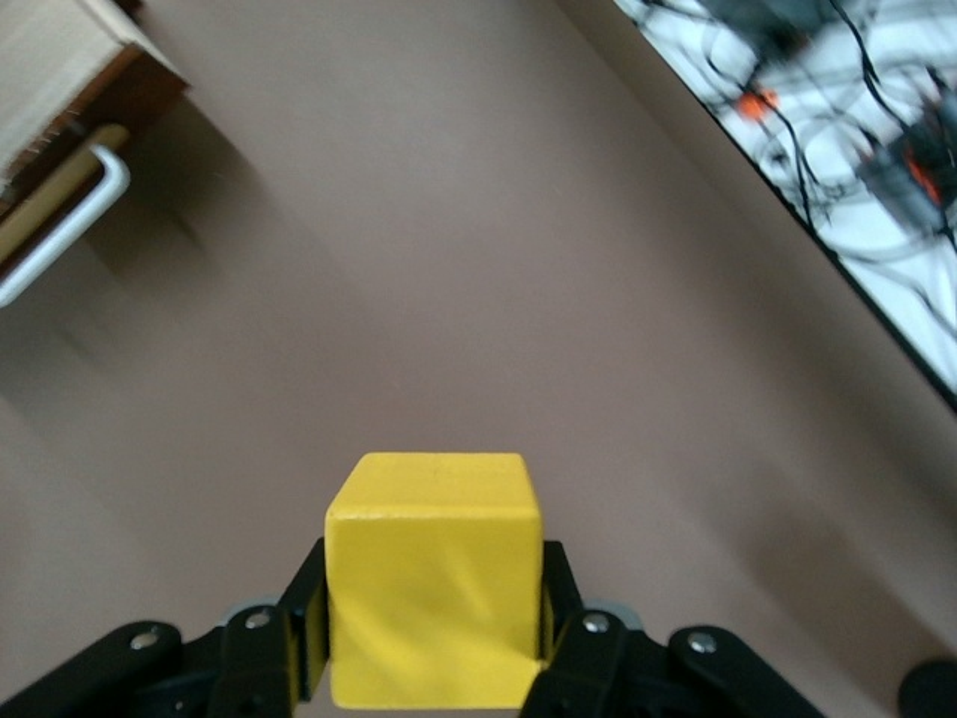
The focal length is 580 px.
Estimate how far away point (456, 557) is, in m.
0.133
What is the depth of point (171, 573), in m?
0.615
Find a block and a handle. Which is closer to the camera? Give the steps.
Block: pixel (435, 575), depth ≈ 13.4 cm
Handle: pixel (69, 234), depth ≈ 45.3 cm
Comparison: 13.4 < 45.3
Closer to the camera: block
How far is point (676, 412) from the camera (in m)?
0.594
